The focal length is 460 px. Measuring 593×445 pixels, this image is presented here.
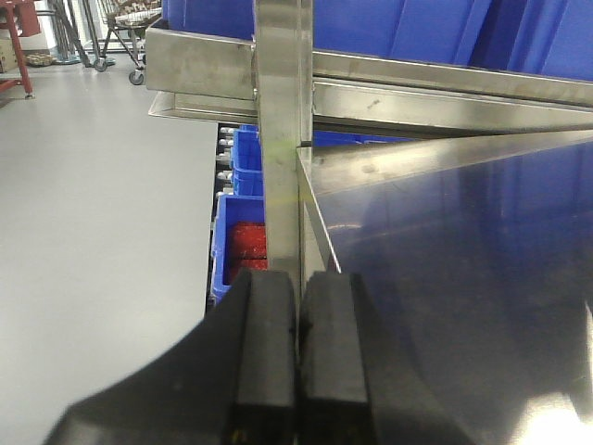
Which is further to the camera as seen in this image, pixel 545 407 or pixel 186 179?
pixel 186 179

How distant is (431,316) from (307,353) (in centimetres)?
22.5

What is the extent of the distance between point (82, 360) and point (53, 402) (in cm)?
13.6

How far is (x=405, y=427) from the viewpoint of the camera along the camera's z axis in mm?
65

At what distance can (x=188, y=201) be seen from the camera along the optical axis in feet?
6.75

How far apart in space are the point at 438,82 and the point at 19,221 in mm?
1843

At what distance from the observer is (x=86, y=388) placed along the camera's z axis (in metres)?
1.20

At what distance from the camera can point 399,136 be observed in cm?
59.8

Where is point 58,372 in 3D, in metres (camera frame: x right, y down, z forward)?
(-0.600, 0.452, 1.232)

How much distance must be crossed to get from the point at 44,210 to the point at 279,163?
175.0 cm

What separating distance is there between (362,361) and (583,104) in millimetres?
704

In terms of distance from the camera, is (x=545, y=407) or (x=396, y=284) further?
(x=396, y=284)

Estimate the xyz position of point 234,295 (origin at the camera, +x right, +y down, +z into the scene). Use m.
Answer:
(-0.011, 0.021, 0.103)

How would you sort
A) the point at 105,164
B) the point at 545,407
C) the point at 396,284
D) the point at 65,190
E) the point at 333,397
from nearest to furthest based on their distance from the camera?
the point at 333,397
the point at 545,407
the point at 396,284
the point at 65,190
the point at 105,164

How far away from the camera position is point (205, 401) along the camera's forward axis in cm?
6.7

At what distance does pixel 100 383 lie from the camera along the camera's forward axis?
123.3cm

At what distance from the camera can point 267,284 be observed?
10.8cm

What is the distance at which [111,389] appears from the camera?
0.07 meters

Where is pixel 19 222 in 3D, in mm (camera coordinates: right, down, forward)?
(-1086, 81, 1904)

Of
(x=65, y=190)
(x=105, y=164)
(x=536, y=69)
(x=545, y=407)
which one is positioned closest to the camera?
(x=545, y=407)

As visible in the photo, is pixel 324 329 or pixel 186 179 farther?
pixel 186 179

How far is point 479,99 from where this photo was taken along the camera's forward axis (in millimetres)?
590

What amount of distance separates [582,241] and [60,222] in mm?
1923
